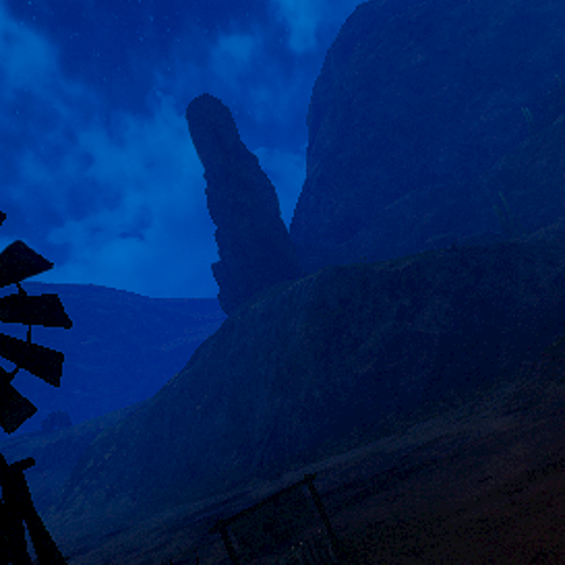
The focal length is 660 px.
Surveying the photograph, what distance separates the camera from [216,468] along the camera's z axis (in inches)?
2149

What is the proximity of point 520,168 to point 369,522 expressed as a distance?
6467 cm

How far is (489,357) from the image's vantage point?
4081cm

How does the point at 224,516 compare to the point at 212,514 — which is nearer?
the point at 224,516

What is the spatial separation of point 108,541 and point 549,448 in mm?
34595

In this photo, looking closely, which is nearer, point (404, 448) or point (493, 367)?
point (404, 448)

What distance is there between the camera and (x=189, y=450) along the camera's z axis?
60122 millimetres

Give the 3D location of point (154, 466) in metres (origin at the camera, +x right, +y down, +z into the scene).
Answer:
(-11.87, 17.64, 62.05)

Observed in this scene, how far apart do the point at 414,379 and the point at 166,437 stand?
1212 inches

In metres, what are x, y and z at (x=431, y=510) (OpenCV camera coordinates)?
(4.37, 6.62, 18.39)

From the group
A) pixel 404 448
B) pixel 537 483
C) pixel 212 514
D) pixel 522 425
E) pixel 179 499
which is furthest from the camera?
pixel 179 499

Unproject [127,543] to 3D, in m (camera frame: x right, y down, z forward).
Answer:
(-9.28, 15.99, 39.59)

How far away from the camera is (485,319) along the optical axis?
4315 centimetres

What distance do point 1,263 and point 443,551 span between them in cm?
1184

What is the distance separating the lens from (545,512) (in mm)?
14351

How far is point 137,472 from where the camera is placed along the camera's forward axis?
63.1m

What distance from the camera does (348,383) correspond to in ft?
150

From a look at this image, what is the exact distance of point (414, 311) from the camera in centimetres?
4554

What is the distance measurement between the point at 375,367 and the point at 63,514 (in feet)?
121

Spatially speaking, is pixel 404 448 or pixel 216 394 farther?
pixel 216 394

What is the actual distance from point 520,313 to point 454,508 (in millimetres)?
27636

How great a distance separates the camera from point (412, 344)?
44229 mm

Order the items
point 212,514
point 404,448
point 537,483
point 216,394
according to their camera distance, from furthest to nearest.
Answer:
point 216,394 → point 212,514 → point 404,448 → point 537,483
